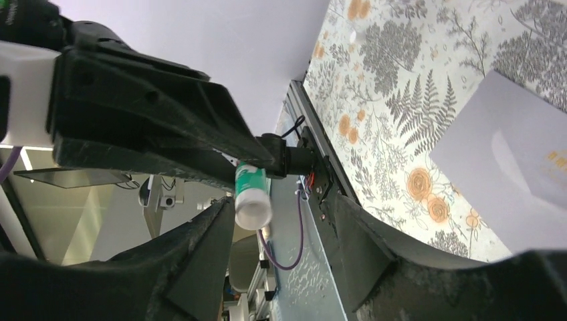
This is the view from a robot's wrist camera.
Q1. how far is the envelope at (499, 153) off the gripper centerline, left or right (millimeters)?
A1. right by 198 mm

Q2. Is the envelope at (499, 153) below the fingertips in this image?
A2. no

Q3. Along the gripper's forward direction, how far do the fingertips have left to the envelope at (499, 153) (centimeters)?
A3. 9.6 cm

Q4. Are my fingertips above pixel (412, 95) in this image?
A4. no

